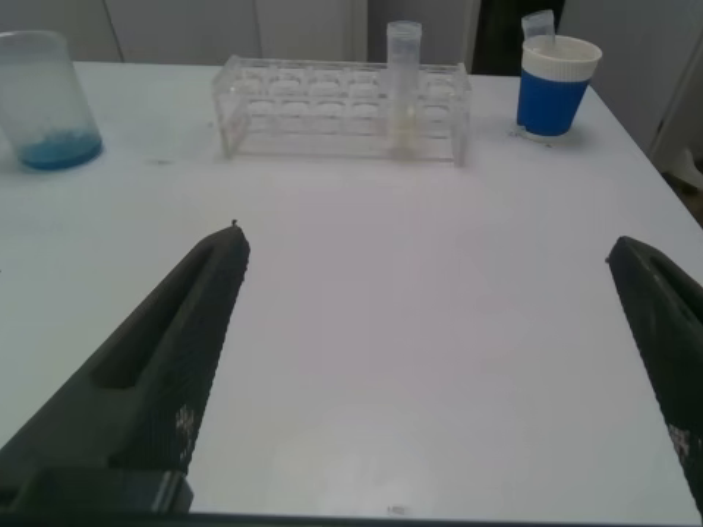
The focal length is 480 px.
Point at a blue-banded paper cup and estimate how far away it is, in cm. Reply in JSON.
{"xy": [557, 68], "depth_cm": 45.7}
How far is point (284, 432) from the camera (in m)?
0.26
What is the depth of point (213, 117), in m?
0.54
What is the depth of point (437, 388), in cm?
28.5
